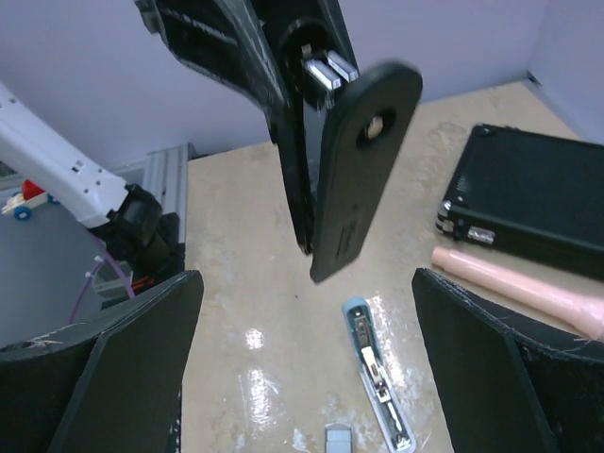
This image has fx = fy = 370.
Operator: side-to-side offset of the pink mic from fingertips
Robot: right: 31 centimeters
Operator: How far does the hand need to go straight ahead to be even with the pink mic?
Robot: 12 centimeters
